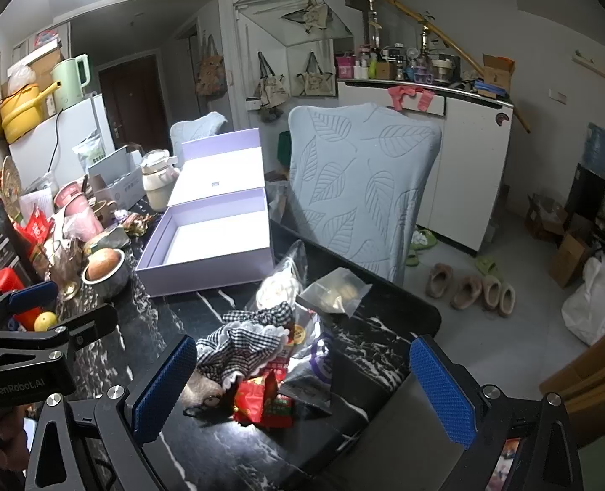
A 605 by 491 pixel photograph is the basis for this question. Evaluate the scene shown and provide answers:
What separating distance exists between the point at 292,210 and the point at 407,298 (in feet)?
1.656

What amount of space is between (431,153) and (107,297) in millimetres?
700

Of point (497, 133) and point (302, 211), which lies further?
point (497, 133)

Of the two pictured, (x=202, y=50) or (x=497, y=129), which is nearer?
(x=497, y=129)

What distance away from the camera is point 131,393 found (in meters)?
0.061

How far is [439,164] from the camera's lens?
1.360 metres

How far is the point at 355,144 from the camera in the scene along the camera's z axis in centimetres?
62.8

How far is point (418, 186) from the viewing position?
52.9 cm

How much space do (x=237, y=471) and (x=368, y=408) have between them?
150 mm

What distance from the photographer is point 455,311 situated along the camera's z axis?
3.769ft

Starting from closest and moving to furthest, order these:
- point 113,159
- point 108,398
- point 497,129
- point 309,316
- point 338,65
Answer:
point 108,398
point 309,316
point 113,159
point 497,129
point 338,65

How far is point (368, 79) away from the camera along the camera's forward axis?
1.428 meters

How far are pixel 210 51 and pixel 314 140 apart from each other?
2095 millimetres

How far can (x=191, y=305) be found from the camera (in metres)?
0.358

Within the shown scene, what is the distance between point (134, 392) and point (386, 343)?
0.923 ft

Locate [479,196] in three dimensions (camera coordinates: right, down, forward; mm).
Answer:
(1045, -305, 1259)

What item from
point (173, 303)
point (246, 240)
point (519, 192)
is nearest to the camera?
point (173, 303)

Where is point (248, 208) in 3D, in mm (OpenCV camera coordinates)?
(-119, -82, 555)

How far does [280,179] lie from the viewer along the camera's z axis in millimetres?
2431

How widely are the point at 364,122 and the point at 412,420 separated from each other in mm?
1043

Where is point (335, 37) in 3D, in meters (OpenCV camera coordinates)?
(0.331, -2.145, 2.012)

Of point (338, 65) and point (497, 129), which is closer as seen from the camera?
point (497, 129)

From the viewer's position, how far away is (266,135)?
221.5 cm
